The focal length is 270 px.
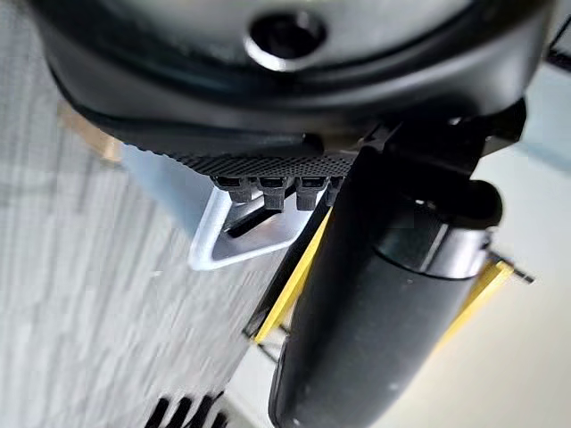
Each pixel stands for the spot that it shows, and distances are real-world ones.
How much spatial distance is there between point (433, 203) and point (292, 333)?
5.2cm

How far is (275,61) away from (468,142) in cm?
3.9

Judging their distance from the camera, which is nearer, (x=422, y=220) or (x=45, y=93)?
(x=422, y=220)

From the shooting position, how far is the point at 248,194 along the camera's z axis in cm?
16.0

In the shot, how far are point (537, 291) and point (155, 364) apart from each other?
2.330m

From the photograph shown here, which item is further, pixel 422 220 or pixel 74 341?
pixel 74 341

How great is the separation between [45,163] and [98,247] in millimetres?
299

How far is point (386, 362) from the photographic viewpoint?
62mm

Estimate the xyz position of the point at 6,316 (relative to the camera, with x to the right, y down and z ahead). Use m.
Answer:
(-0.740, 0.237, 0.673)

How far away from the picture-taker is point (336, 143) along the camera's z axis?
0.207 feet

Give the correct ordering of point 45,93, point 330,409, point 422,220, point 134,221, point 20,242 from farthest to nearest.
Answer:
1. point 134,221
2. point 20,242
3. point 45,93
4. point 330,409
5. point 422,220

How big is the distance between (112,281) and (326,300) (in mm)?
1055

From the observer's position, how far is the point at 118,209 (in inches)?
30.52

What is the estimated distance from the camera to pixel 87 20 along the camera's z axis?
0.041 metres

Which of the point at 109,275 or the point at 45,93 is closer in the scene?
the point at 45,93

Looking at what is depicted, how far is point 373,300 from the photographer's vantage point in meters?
0.056

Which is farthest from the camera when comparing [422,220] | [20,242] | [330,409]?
[20,242]

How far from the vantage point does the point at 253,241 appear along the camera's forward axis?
0.638 metres

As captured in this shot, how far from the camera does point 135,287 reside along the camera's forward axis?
99.7 centimetres

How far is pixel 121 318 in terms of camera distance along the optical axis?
1.030 m

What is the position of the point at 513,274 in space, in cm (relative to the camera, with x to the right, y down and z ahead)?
(137.8, 32.1, 172.4)

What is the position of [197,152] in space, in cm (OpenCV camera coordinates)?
(-2.6, -1.8, 7.0)

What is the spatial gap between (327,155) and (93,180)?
0.793 m
